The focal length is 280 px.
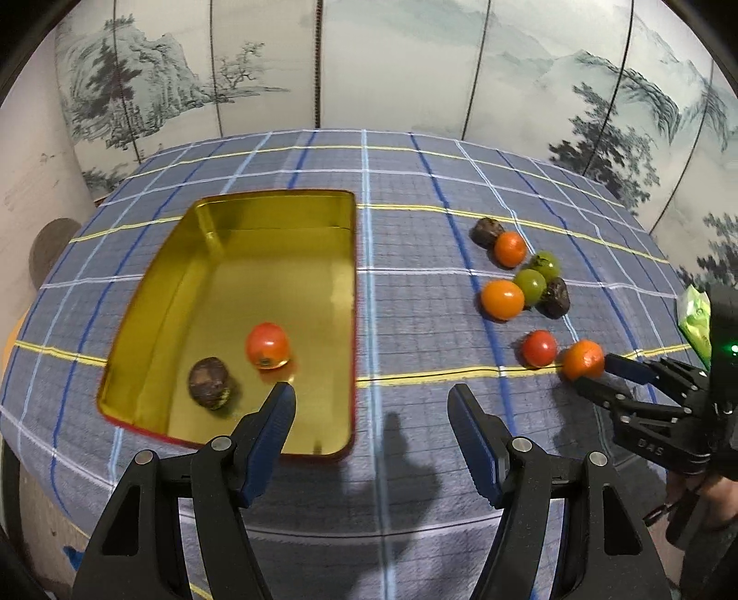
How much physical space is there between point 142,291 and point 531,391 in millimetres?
324

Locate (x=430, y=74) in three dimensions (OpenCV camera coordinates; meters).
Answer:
(0.188, -0.734, 0.632)

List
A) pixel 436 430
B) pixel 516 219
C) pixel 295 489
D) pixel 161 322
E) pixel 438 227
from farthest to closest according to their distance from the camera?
pixel 516 219, pixel 438 227, pixel 161 322, pixel 436 430, pixel 295 489

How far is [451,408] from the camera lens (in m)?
0.109

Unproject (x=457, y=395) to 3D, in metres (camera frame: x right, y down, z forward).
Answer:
(0.035, 0.033, 0.105)

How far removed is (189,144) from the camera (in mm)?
497

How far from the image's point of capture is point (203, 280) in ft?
0.783

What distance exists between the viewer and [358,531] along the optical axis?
132 mm

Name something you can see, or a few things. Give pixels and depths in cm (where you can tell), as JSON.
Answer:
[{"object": "red-orange fruit", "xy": [267, 345], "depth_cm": 17.5}, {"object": "pale screen", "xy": [397, 64]}, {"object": "gold tin", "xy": [350, 296]}]

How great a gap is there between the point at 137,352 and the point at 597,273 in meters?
0.522

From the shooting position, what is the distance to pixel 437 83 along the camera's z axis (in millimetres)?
655

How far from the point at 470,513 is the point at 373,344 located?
142 mm

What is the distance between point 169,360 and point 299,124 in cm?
90.7

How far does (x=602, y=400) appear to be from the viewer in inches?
5.92

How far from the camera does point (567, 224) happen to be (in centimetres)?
36.5

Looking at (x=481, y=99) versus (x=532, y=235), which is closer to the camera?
(x=532, y=235)

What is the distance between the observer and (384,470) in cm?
15.8

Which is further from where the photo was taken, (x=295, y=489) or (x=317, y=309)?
(x=317, y=309)
